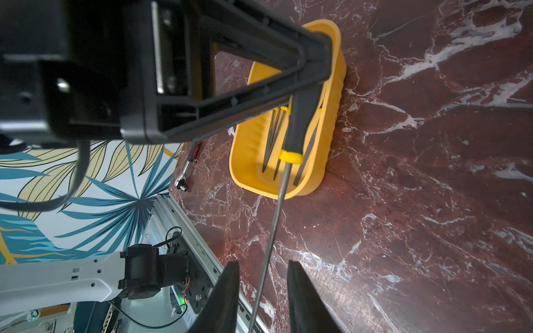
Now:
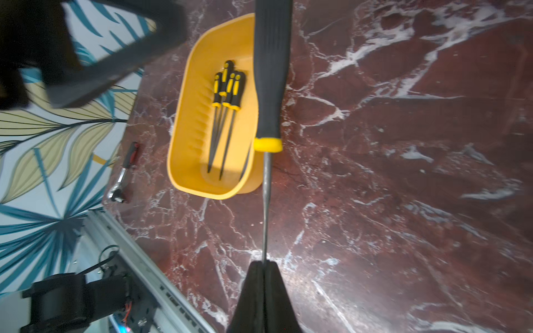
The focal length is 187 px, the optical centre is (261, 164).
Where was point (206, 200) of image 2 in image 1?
[259, 197]
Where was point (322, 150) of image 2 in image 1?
[388, 160]
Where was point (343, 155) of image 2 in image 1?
[414, 167]
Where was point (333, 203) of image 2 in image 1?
[398, 217]
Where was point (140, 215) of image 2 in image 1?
[199, 204]
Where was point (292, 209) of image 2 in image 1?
[349, 217]
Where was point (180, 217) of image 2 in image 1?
[234, 210]
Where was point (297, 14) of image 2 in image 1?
[365, 15]
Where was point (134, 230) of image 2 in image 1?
[193, 216]
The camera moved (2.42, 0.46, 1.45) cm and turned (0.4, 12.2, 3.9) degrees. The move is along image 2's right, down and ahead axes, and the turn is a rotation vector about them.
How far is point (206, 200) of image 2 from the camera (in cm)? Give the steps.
In image 1: (259, 197)
Lens distortion: small
With the camera's turn undone = (259, 197) rotated by (-0.4, -12.2, -3.9) degrees = (221, 201)
Shift in x = 221 - 206 = 15 px
Pixels from centre = 221 - 261 = -40 px
Depth = (focal length · move right - pixels from centre · move ahead) / shift = (187 · 2.42 - (-40) · 1.45) / 15 = (452.54 - (-58)) / 15 = 510.54 / 15 = 34.0 cm
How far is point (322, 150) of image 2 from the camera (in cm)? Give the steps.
In image 1: (388, 160)
Lens distortion: small
With the camera's turn undone = (388, 160) rotated by (-0.4, -12.2, -3.9) degrees = (336, 155)
Shift in x = 336 - 322 = 14 px
Pixels from centre = 336 - 261 = 75 px
Depth = (focal length · move right - pixels from centre · move ahead) / shift = (187 · 2.42 - 75 · 1.45) / 14 = (452.54 - 108.75) / 14 = 343.79 / 14 = 24.6 cm
